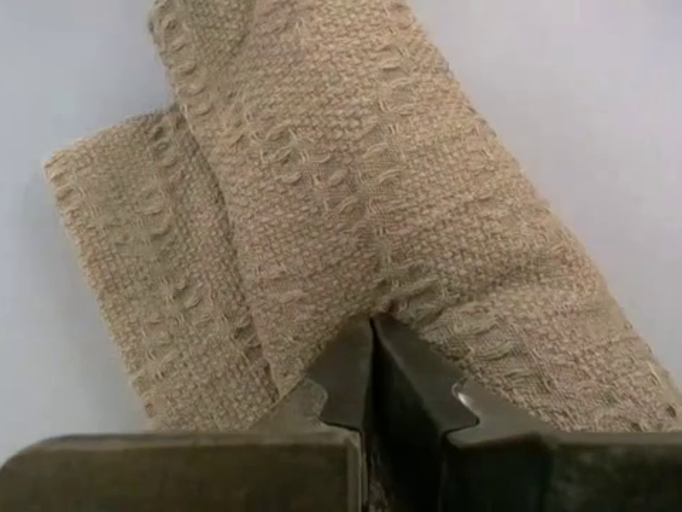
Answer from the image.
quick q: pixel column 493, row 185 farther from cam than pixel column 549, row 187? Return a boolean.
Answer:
False
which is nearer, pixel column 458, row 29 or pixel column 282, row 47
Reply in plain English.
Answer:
Out of pixel column 458, row 29 and pixel column 282, row 47, closest to the camera is pixel column 282, row 47.
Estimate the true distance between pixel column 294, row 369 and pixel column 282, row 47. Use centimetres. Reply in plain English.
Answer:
The estimated distance from pixel column 282, row 47 to pixel column 294, row 369 is 7.6 cm.
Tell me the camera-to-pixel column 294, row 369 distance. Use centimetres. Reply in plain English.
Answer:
The z-distance from the camera to pixel column 294, row 369 is 10.4 cm.
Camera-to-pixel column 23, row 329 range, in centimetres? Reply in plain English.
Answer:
From the viewpoint of this photo, pixel column 23, row 329 is 11.9 cm away.
